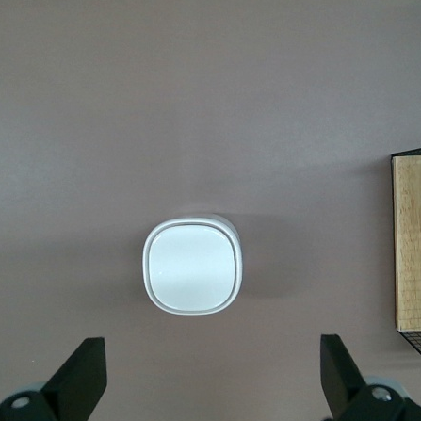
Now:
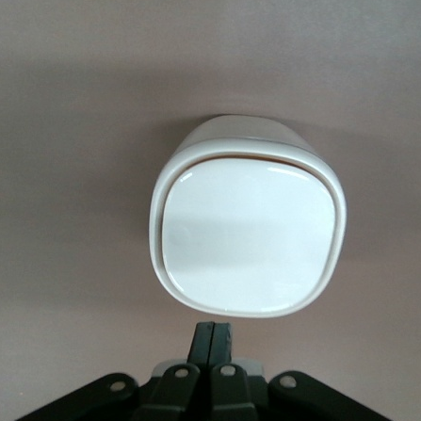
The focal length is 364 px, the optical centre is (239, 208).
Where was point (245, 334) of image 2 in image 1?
[223, 366]
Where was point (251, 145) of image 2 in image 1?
[186, 220]
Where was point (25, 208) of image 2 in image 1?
[75, 287]
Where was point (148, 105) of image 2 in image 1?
[145, 216]
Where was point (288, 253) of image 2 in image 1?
[213, 272]
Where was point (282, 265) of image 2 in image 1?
[211, 279]
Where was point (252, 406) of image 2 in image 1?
on the gripper
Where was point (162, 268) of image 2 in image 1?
[151, 290]
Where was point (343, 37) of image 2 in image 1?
[243, 166]
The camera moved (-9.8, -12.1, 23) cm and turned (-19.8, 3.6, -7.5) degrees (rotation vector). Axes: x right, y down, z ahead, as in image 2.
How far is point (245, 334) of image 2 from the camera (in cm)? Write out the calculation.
Same point in image 1: (223, 366)
Lens distortion: small
Without the rotation = (223, 366) rotated by (19.8, -3.6, 7.5) degrees = (191, 228)
Shift in y = 228 − 334 = -106 px
Pixels from centre = 228 − 208 = 20 px
Depth = (focal length × move down − pixels from centre × move ahead) / shift = (364 × (-12.1) − 20 × 23) / (-106) = (-4404.4 − 460) / (-106) = -4864.4 / (-106) = 45.9 cm
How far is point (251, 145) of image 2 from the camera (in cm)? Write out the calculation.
Same point in image 1: (186, 220)
Lens distortion: small
Without the rotation = (186, 220) rotated by (19.8, -3.6, 7.5) degrees = (166, 81)
Shift in x = 166 − 251 = -85 px
Pixels from centre = 166 − 239 = -73 px
Depth = (focal length × move right − pixels from centre × move ahead) / shift = (364 × (-9.8) − (-73) × 23) / (-85) = (-3567.2 − (-1679)) / (-85) = -1888.2 / (-85) = 22.2 cm
